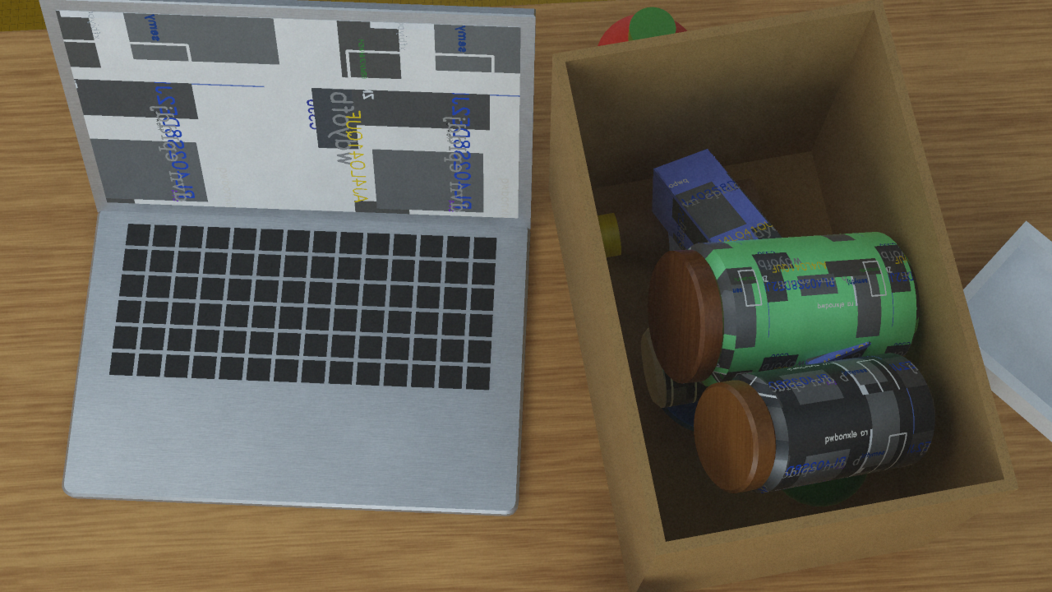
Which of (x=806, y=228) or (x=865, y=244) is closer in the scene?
(x=865, y=244)

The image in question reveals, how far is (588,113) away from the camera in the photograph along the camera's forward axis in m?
0.994

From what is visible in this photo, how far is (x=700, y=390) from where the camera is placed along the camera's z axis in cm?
99.8

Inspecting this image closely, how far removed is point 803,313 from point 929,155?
0.964ft

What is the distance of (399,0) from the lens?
6.322 ft

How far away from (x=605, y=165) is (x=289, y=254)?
23.2cm

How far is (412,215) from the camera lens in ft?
3.614

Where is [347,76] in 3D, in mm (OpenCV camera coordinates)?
(-116, -142, 1006)

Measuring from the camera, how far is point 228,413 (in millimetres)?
1066

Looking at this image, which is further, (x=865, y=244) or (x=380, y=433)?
(x=380, y=433)

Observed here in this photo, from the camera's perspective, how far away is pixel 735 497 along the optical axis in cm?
105.7

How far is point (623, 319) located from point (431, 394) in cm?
14.6

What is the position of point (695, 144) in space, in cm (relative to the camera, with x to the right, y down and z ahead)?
(11.8, -10.5, 107.9)

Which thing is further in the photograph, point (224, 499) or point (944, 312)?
point (224, 499)

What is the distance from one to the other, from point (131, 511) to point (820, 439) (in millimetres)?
483

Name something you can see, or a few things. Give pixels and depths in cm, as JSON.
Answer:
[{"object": "jar", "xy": [814, 423], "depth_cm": 84.9}]

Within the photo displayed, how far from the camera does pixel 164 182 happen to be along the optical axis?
1086mm

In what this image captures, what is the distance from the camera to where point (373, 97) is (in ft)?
3.342
